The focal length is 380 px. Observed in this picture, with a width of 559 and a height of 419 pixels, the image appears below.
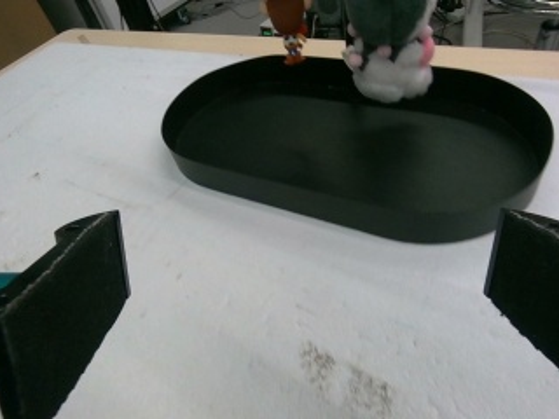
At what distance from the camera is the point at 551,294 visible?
3.04 inches

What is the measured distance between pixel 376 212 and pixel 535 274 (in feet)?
0.492

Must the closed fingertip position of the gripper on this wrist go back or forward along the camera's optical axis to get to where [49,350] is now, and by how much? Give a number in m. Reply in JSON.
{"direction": "back", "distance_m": 0.050}

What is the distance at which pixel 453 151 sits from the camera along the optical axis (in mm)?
279

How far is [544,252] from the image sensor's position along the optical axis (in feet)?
0.258

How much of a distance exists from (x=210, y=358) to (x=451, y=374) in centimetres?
12.5

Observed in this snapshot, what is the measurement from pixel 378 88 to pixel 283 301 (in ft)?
0.541

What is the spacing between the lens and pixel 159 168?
1.093ft

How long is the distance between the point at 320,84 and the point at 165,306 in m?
0.246

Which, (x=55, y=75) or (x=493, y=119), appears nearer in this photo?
(x=493, y=119)

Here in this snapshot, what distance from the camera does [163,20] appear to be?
2402 millimetres

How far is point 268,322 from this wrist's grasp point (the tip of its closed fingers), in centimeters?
12.3

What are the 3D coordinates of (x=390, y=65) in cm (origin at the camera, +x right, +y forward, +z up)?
(7.6, 26.3, 9.9)

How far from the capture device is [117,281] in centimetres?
8.9

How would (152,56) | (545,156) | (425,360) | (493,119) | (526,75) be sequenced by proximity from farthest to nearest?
(152,56)
(526,75)
(493,119)
(545,156)
(425,360)

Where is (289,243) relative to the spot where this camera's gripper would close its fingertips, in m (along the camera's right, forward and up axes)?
(0.002, 0.142, -0.016)

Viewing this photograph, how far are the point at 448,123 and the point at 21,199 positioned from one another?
1.237 ft

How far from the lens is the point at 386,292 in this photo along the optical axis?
8.66 inches

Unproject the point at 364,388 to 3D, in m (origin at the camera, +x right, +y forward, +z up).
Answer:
(0.042, 0.188, -0.088)

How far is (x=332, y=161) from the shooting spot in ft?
0.974

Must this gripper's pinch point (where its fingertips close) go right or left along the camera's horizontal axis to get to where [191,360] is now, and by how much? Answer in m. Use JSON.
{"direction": "left", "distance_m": 0.055}

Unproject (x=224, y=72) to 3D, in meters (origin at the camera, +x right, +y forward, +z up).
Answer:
(-0.054, 0.371, 0.135)

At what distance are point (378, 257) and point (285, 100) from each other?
0.634ft

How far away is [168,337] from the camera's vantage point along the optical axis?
0.736ft

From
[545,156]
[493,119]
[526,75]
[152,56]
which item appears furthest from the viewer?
[152,56]

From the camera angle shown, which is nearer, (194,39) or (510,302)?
(510,302)

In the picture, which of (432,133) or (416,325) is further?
(432,133)
